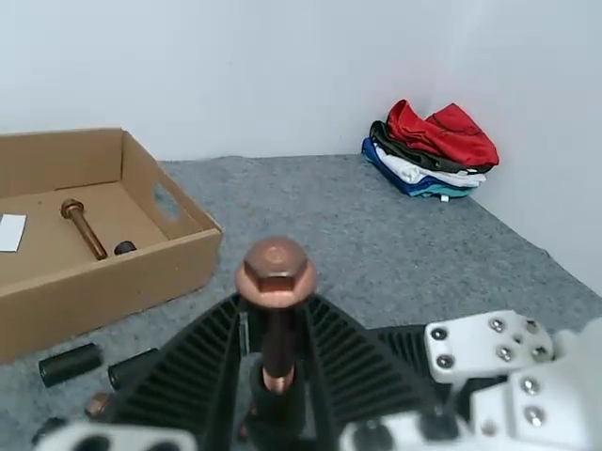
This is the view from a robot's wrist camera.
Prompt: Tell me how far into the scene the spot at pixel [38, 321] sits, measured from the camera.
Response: 283 millimeters

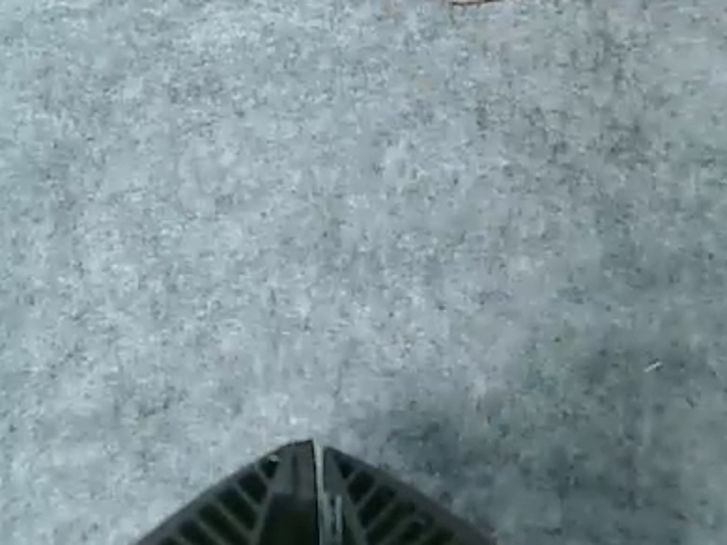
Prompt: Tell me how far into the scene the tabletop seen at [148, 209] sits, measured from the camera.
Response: 194 millimeters

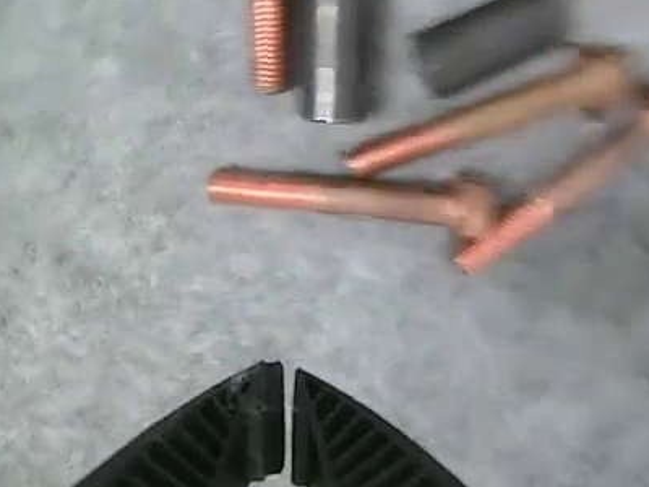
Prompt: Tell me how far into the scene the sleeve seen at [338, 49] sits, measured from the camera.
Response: 196 millimeters

